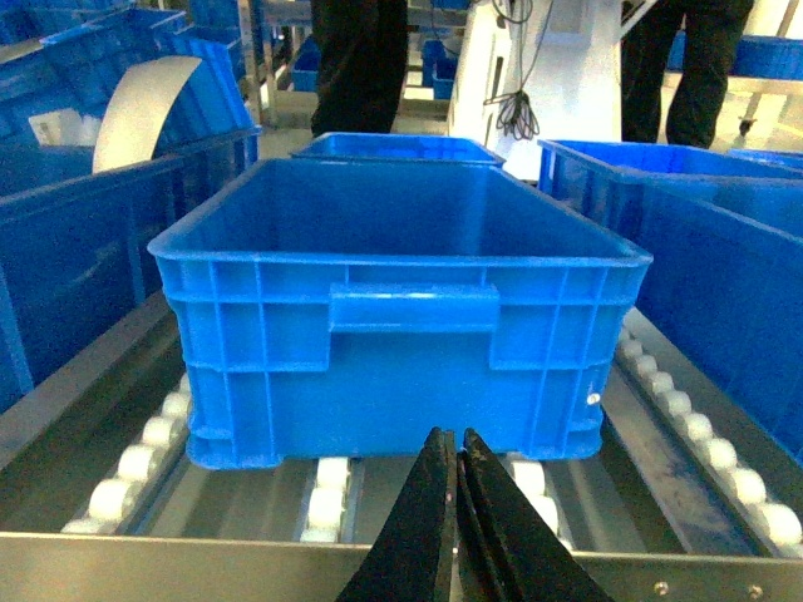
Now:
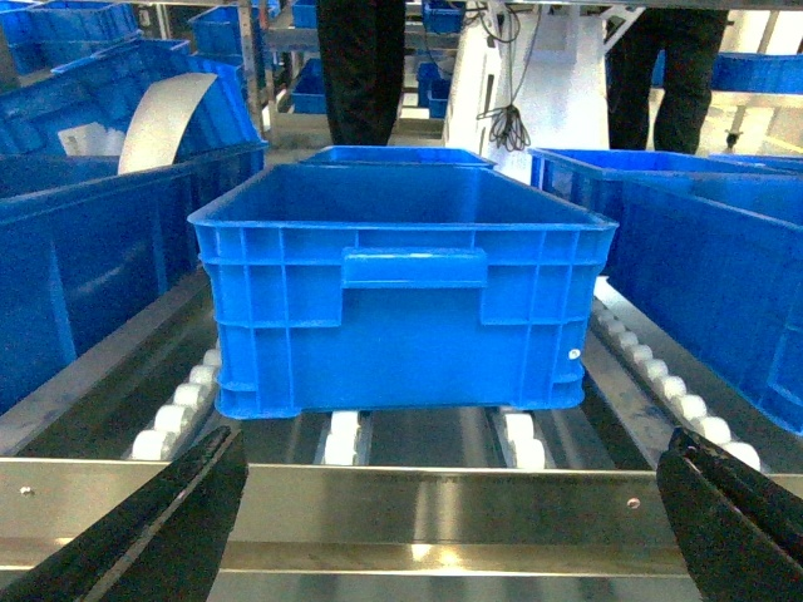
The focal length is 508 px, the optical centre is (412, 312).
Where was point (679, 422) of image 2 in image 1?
[706, 472]
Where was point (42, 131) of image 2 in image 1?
[10, 116]
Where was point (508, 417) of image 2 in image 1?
[516, 465]
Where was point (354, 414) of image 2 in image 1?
[344, 461]
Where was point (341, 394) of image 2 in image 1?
[329, 441]
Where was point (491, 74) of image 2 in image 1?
[500, 56]
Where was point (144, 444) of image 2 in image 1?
[103, 498]
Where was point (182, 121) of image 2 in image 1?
[162, 111]
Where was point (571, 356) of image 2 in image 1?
[590, 401]
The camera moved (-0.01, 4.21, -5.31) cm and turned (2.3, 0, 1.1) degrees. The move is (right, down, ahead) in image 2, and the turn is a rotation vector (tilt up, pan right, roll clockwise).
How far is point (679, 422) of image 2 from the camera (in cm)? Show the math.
In image 1: (706, 472)
Lens distortion: small
Corrected for the turn = (706, 472) rotated by (-2.3, 0, -1.1) degrees = (713, 489)
Parallax in y = 489 - 422 = 67 px
Pixels from centre = 489 - 312 = 177 px
Depth = (focal length * move down - pixels from centre * move ahead) / parallax = (508 * 4.21 - 177 * (-5.31)) / 67 = (2138.68 - (-939.87)) / 67 = 3078.55 / 67 = 45.9 cm
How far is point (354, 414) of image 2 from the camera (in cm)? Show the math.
In image 1: (344, 461)
Lens distortion: small
Corrected for the turn = (344, 461) rotated by (-2.3, 0, -1.1) degrees = (346, 485)
Parallax in y = 485 - 414 = 71 px
Pixels from centre = 485 - 312 = 173 px
Depth = (focal length * move down - pixels from centre * move ahead) / parallax = (508 * 4.21 - 173 * (-5.31)) / 71 = (2138.68 - (-918.63)) / 71 = 3057.31 / 71 = 43.1 cm
